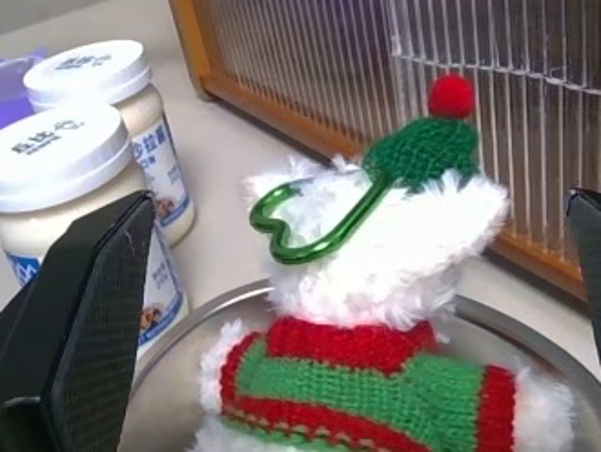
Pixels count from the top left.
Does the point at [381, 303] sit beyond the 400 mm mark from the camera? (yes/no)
No.

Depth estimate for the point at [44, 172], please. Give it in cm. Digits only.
24.4

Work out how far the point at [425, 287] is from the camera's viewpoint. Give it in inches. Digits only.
7.4

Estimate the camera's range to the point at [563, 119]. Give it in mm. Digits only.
236

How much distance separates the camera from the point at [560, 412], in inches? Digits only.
7.5

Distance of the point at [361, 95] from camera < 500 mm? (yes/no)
Yes.

